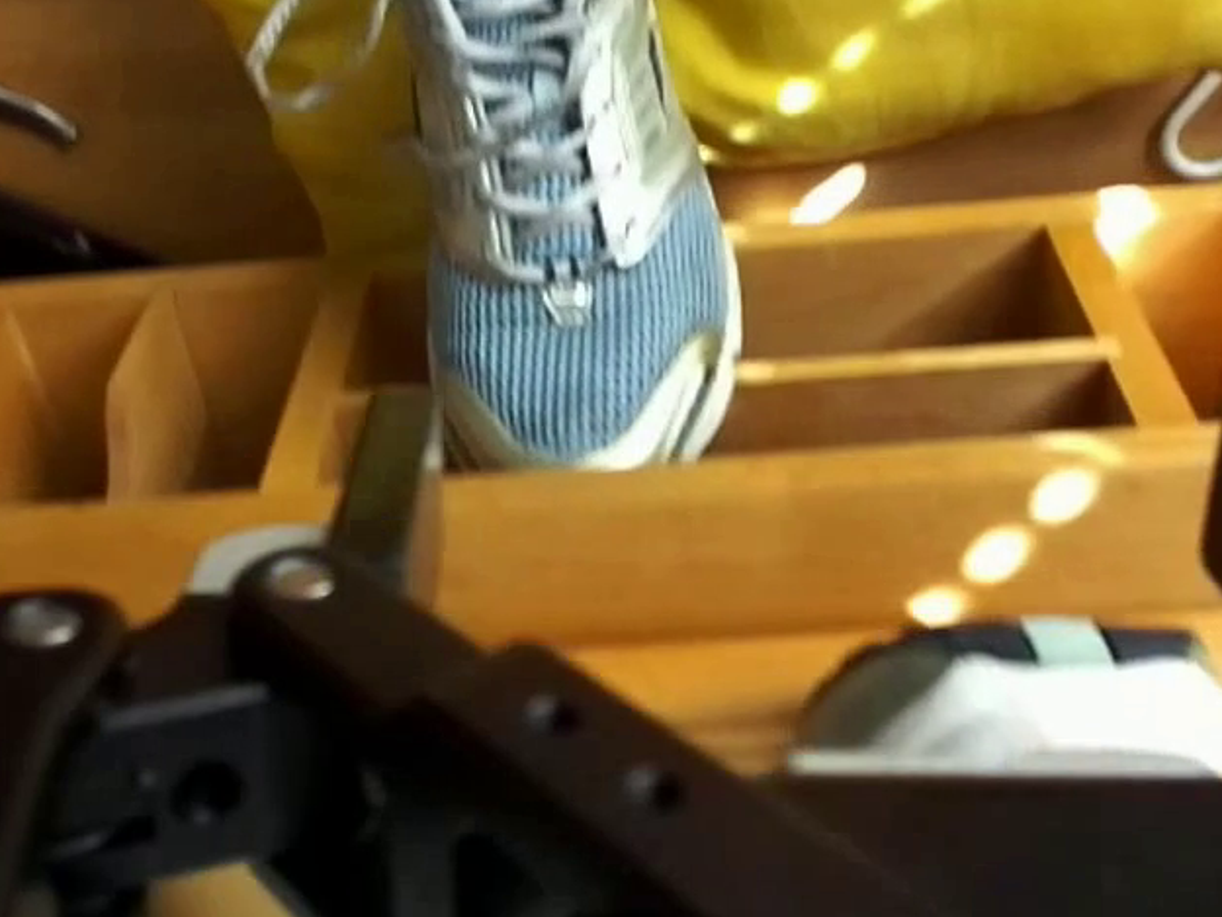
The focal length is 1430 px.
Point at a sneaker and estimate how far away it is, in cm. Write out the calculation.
Pixel: (585, 268)
Endpoints: (420, 147), (673, 96)
Size in the image = sqrt((673 - 420)^2 + (147 - 96)^2) = 258 px
Real size ≈ 8.5 cm
Depth = focal length * real size / size in the image = 1430 * 8.5 / 258 = 47.1 cm
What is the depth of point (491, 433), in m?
0.422
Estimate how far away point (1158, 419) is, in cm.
44.0
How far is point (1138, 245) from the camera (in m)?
0.537
